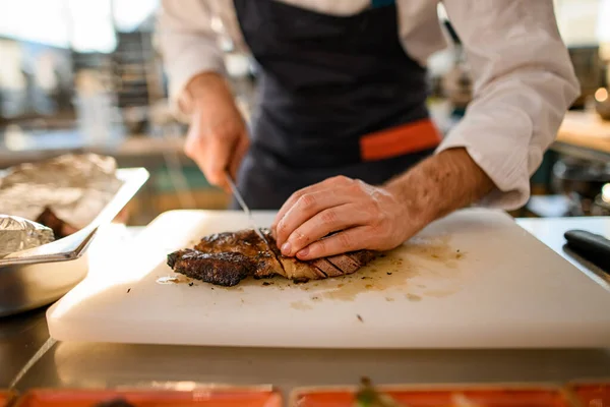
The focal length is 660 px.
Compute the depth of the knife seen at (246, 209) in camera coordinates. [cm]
83.5 cm
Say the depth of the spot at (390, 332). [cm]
60.3 cm
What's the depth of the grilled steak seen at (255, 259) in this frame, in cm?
69.5 cm
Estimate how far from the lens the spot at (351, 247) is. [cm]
69.6 cm
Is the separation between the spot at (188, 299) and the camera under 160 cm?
yes
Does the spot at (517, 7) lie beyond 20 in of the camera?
yes
